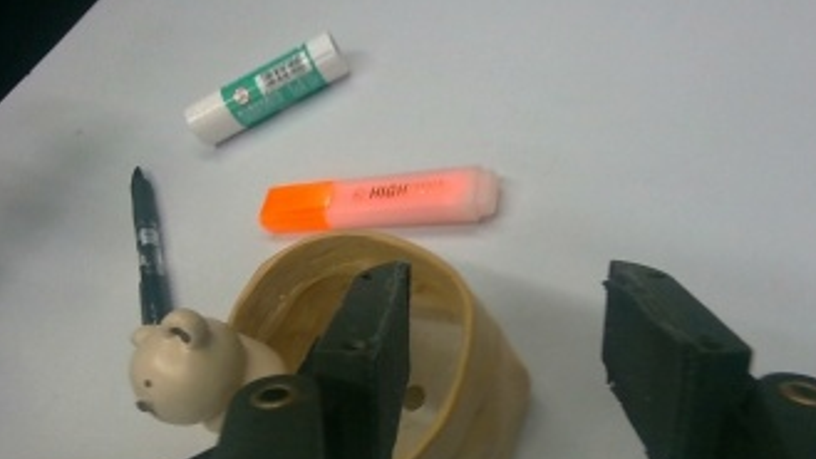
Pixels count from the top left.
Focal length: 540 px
(1) So how far away from us is the glue stick at [308, 68] in this picture?
Solution: 299 mm
(2) what's the real distance the orange-capped highlighter at [440, 194] to the glue stick at [308, 68]
Solution: 131 mm
(3) Tell me how long the glue stick at [308, 68] is, end to end.
Solution: 96 mm
